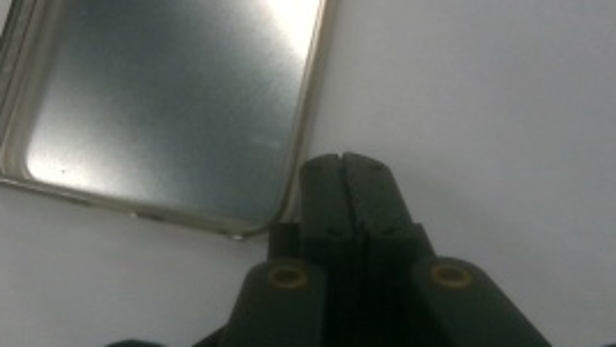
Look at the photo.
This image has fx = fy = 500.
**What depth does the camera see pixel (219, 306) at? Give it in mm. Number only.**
116

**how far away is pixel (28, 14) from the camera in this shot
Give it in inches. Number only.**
5.2

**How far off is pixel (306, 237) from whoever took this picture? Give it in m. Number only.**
0.075

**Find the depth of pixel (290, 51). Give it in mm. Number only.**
124

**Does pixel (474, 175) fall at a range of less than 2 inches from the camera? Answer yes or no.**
no

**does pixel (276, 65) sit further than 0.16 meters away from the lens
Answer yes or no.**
no

